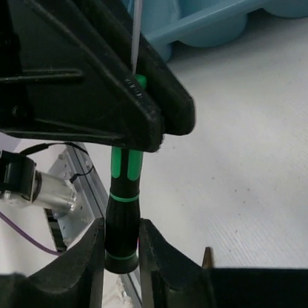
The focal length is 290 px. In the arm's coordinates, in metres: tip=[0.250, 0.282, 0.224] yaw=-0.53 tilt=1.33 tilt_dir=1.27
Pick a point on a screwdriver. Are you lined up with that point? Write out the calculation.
Screwdriver: pixel (124, 200)
Where the gripper would land if lowered straight down: (273, 262)
Gap right in the picture ~ 0.020 m (measured in the arm's xy plane; from this camera angle, the point appears left of the landing spot)
Gap up in the picture ~ 0.004 m
Picture right, in the arm's axes = (cos(yaw), sin(yaw)) = (cos(-0.53), sin(-0.53)) = (0.863, -0.506)
Picture up, in the arm's axes = (-sin(yaw), cos(yaw)) = (0.506, 0.863)
Move = gap right * picture right + gap up * picture up = 0.020 * (0.863, -0.506) + 0.004 * (0.506, 0.863) = (0.019, -0.007) m
Goal = tip + move = (0.250, 0.282) + (0.019, -0.007) = (0.269, 0.275) m
Distance to move = sqrt(0.019**2 + (-0.007)**2) = 0.02025 m
Lined up (within 0.02 m)? 0.02025 >= 0.02, so no
